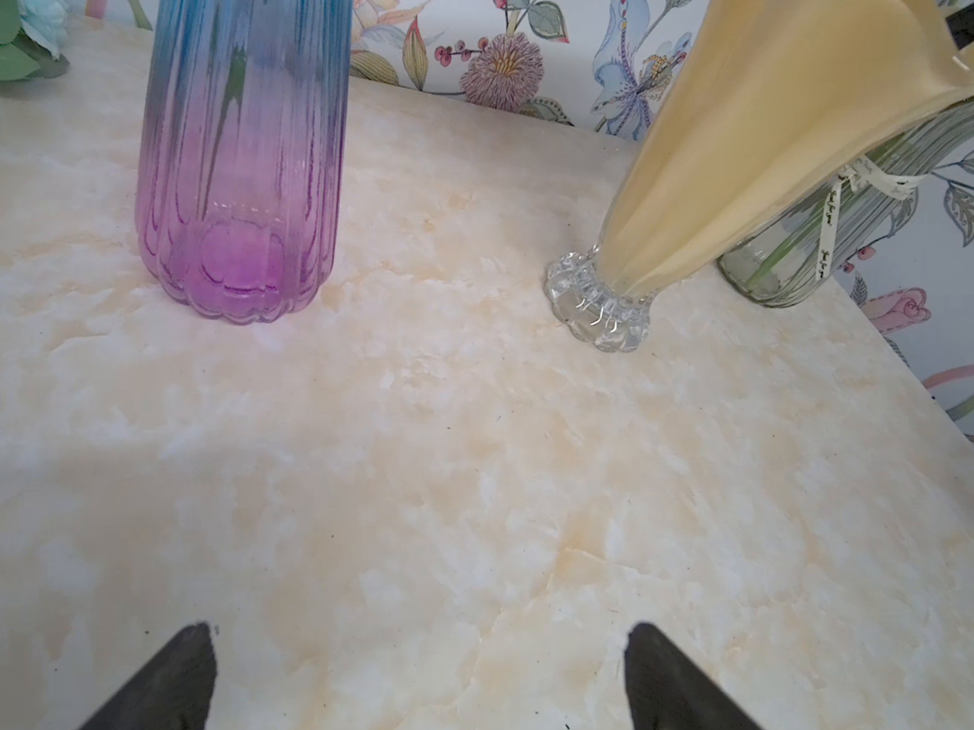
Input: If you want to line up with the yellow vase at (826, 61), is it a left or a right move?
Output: right
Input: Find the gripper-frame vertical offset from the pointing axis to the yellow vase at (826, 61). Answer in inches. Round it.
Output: up 4 inches
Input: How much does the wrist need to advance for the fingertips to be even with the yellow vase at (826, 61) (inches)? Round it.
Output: 7 inches
